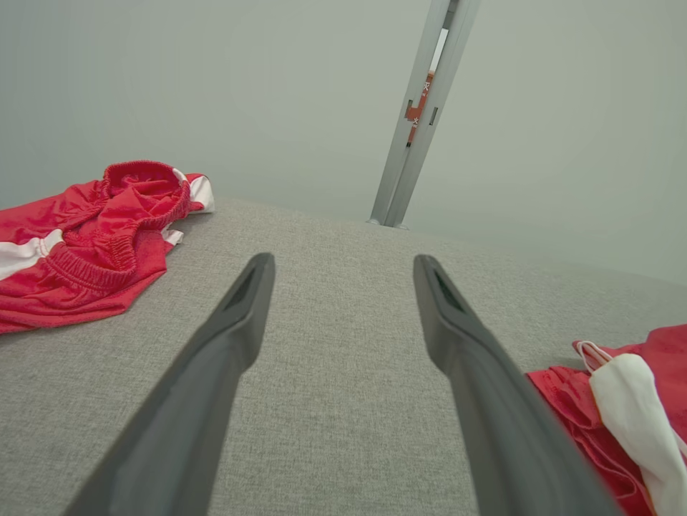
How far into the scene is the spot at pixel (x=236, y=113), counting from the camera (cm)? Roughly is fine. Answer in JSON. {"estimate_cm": 66}
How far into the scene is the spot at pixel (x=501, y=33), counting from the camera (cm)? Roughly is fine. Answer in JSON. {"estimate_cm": 61}
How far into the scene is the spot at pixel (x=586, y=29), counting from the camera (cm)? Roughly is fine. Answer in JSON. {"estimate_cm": 61}
